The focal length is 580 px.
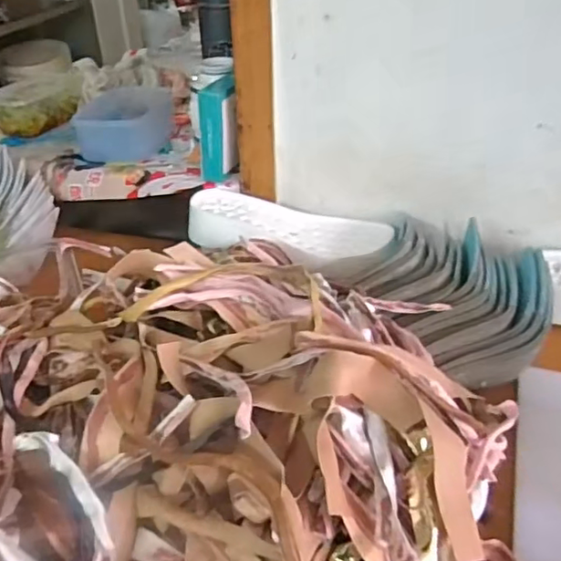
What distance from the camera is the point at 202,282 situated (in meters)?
0.510

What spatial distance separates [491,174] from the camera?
676 millimetres

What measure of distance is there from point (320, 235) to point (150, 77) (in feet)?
1.680

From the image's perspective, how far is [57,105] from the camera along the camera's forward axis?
962mm

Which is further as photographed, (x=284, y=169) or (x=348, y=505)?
(x=284, y=169)

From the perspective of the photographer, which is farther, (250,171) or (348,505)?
(250,171)

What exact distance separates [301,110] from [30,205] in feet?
1.271

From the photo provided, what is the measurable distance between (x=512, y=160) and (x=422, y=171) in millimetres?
94

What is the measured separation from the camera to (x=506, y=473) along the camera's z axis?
0.494 meters

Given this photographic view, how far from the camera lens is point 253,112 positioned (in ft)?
2.330

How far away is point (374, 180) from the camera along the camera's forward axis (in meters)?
0.719

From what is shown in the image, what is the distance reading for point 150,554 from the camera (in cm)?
35.9

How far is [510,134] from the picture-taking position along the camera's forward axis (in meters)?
0.645

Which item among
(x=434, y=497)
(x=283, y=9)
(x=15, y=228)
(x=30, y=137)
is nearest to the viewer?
(x=434, y=497)

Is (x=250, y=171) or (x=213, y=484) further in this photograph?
(x=250, y=171)

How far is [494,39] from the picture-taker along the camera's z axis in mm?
605

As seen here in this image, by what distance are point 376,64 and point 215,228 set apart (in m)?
0.261

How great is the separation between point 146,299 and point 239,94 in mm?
336

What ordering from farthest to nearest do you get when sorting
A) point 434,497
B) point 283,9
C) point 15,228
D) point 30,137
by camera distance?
point 30,137, point 15,228, point 283,9, point 434,497

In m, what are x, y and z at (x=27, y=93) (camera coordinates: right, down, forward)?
(-0.421, -0.310, 0.928)

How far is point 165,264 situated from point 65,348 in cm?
11.6

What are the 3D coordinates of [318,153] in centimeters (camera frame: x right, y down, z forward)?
(4.5, -15.7, 72.3)

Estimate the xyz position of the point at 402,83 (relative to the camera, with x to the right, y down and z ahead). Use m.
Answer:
(0.132, -0.216, 0.653)
